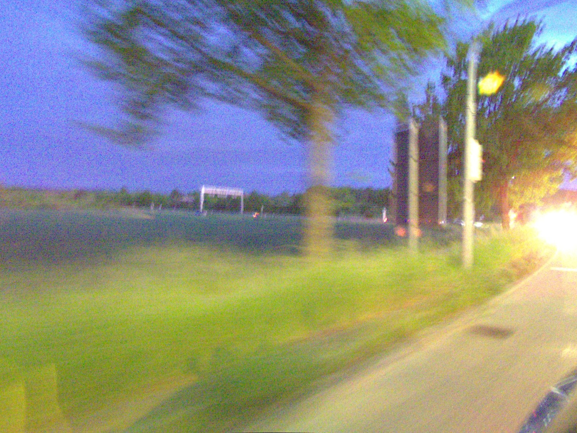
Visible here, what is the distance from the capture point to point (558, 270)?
34.3 ft

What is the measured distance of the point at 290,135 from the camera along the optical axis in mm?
9612

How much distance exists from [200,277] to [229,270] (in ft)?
4.22

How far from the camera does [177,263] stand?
60.6 ft

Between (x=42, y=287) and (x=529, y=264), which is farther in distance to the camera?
(x=42, y=287)

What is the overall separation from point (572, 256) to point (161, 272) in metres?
16.9

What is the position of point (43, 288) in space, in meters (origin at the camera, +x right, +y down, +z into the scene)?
(-8.53, 2.42, 12.16)

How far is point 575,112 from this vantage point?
16877mm

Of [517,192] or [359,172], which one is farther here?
[517,192]

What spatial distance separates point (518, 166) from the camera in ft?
62.8

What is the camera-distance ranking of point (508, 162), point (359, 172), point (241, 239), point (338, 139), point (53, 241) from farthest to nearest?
point (241, 239), point (53, 241), point (508, 162), point (338, 139), point (359, 172)

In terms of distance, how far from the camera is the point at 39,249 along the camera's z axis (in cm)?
2371

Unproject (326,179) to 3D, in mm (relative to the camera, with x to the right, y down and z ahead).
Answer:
(645, -604, 6073)

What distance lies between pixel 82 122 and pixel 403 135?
328 inches

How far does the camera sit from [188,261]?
1933 centimetres

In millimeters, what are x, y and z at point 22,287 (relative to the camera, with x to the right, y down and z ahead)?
(-9383, 2389, 12277)

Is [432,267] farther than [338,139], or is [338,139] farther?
[338,139]

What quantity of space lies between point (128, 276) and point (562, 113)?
21.8 metres

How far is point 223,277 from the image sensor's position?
14690mm

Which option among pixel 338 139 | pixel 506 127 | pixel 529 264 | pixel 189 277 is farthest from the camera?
pixel 506 127

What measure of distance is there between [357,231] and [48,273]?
41.4m

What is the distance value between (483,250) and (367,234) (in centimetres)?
3566

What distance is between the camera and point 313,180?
607cm
